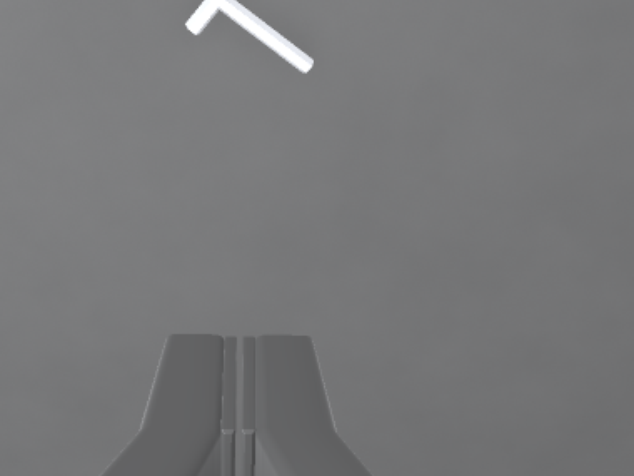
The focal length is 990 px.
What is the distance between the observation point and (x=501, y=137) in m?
0.404

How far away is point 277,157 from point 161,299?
85 millimetres

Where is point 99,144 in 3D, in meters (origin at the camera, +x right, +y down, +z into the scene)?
(-0.086, -0.037, 0.388)

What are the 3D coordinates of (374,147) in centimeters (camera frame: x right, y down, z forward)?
(2.3, -3.6, 40.1)

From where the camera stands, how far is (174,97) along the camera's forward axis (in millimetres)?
380

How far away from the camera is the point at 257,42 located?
1.219ft

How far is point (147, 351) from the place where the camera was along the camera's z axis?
1.462ft

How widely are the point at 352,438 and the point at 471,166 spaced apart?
155mm

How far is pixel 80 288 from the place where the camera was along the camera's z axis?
1.390 ft

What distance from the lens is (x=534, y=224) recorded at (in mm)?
429

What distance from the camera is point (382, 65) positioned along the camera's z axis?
1.253ft

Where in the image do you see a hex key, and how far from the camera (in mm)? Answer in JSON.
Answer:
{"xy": [249, 24], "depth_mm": 361}

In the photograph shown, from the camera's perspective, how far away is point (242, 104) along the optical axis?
0.385 meters
